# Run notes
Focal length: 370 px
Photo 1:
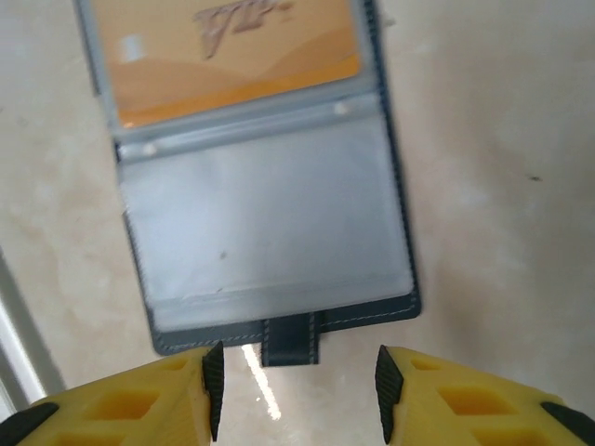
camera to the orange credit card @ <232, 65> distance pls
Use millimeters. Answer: about 128 mm
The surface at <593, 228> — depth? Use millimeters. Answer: about 131 mm
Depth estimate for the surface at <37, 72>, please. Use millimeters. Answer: about 141 mm
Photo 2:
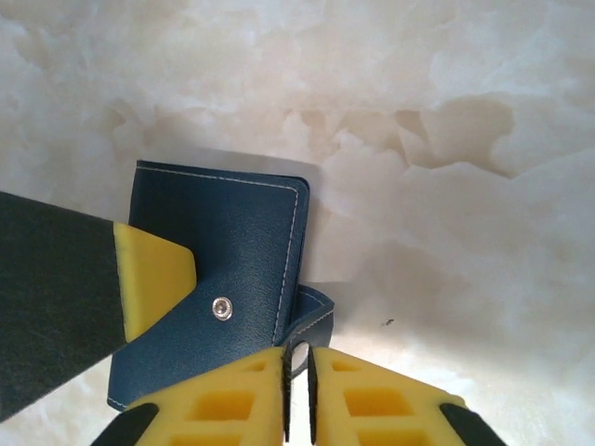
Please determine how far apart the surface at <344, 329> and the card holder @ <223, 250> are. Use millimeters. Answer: about 56 mm
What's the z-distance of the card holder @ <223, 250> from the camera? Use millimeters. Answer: about 140 mm
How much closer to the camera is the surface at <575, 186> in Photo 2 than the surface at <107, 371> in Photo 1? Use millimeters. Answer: 33 mm
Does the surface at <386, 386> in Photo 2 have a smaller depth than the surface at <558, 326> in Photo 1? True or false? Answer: true
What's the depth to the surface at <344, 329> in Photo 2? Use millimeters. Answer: about 141 mm
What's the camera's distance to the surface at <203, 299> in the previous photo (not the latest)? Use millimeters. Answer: about 146 mm
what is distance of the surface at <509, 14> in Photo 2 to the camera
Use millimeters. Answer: about 125 mm
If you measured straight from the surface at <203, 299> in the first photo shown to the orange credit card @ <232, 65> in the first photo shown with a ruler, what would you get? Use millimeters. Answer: about 89 mm
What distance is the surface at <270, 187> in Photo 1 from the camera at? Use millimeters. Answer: about 139 mm
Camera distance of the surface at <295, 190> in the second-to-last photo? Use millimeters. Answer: about 138 mm
